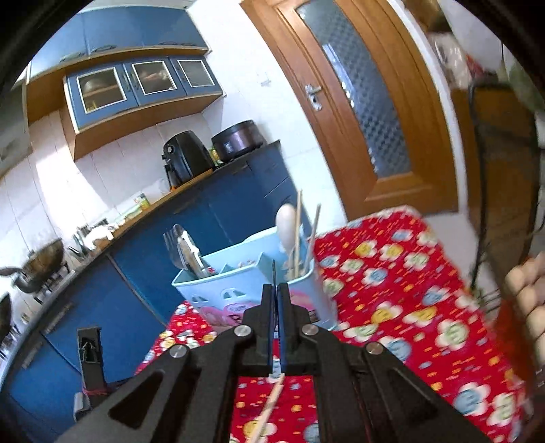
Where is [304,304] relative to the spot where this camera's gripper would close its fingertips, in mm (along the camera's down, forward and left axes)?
(43, 106, -36)

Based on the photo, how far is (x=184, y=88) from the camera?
3.236 ft

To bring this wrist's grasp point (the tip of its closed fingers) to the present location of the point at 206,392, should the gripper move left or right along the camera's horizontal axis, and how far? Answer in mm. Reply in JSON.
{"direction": "left", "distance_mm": 21}

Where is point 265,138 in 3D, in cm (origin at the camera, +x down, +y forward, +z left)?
(-70.8, 139.2, 5.6)

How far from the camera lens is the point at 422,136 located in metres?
0.891

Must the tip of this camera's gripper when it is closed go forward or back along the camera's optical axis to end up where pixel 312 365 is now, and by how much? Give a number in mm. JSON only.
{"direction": "back", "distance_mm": 62}

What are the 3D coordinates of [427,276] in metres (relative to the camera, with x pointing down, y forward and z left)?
(0.056, 0.233, -0.219)

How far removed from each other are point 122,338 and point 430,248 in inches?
33.44

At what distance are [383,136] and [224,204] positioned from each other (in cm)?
99.7

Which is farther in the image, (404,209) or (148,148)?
(148,148)

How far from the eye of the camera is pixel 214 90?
1.196 meters

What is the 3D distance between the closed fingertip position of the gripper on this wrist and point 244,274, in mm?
95

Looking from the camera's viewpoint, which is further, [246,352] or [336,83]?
[336,83]

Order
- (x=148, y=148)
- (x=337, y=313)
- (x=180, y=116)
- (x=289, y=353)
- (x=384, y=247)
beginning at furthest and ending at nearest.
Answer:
1. (x=180, y=116)
2. (x=148, y=148)
3. (x=384, y=247)
4. (x=337, y=313)
5. (x=289, y=353)

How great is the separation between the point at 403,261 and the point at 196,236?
0.734 m

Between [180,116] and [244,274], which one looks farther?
[180,116]

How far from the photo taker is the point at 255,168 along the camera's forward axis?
1.159 meters

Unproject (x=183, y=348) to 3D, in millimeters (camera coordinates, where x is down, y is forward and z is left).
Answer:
(42, 65, 34)

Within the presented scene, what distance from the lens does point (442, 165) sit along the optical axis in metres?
0.909

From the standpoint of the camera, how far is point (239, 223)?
1.013 m

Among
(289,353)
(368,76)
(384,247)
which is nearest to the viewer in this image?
(289,353)

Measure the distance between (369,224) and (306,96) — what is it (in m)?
1.074

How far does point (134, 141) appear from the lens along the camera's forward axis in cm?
101.2

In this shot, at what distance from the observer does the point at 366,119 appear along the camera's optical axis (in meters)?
1.013

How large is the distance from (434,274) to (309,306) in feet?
0.621

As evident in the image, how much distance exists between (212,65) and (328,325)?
5.807ft

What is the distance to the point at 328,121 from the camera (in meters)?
1.115
